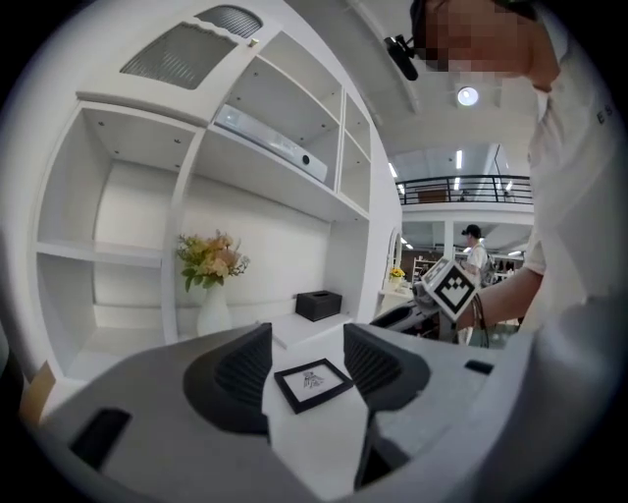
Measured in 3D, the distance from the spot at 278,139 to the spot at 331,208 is thirty-five centimetres.
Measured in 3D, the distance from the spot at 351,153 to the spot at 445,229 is three hundred eighty-nine centimetres.
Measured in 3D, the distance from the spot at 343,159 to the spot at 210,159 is sixty-three centimetres.
